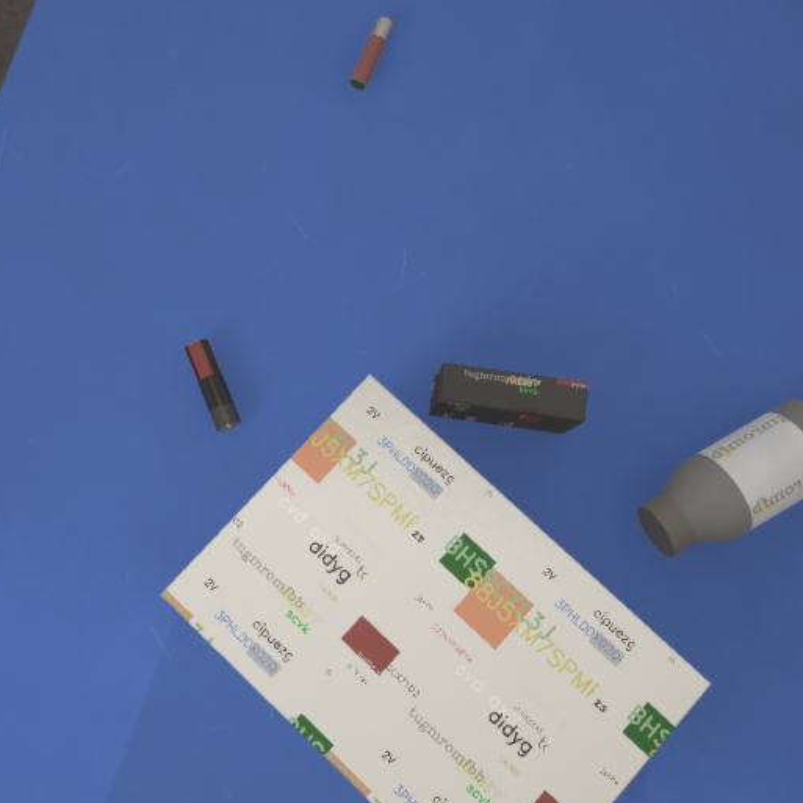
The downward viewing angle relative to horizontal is 78 deg.
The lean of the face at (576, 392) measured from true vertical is 90 deg.
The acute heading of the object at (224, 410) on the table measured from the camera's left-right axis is 66 deg.
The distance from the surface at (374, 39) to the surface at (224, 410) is 23.7 cm.
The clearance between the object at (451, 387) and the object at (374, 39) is 17.8 cm.
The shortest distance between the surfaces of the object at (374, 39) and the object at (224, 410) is 17.6 cm.
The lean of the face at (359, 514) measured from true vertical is 90 deg.
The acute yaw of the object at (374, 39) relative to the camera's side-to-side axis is 68 deg.
